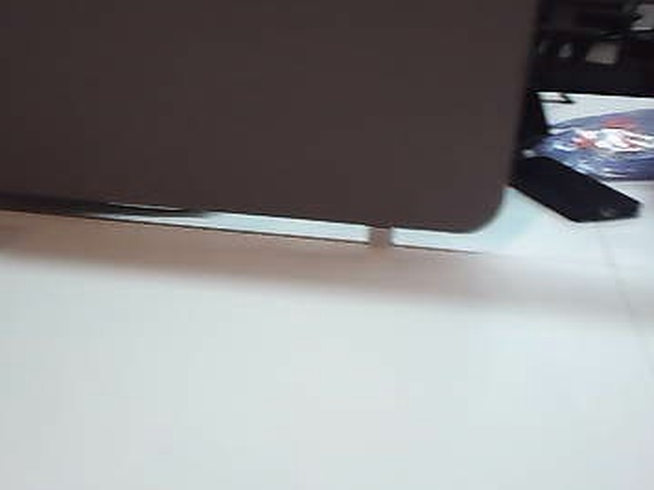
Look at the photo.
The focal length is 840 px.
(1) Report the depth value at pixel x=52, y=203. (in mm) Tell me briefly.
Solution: Pixel x=52, y=203 has a depth from the camera of 828 millimeters.
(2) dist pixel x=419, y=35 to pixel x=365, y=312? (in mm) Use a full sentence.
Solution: A string stretched from pixel x=419, y=35 to pixel x=365, y=312 would measure 220 millimeters.
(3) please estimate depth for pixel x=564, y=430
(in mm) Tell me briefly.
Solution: Pixel x=564, y=430 lies at roughly 504 millimeters from the camera.
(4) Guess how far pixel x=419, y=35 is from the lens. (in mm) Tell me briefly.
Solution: Pixel x=419, y=35 has a depth from the camera of 667 millimeters.
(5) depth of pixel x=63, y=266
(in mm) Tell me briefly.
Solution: The camera's distance to pixel x=63, y=266 comes out to 693 millimeters.
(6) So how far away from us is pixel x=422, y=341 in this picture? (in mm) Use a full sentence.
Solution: From the look of it, pixel x=422, y=341 is 598 millimeters from the camera.
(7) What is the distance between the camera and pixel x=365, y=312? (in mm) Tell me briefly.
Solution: The distance between the lens and pixel x=365, y=312 is 638 millimeters.
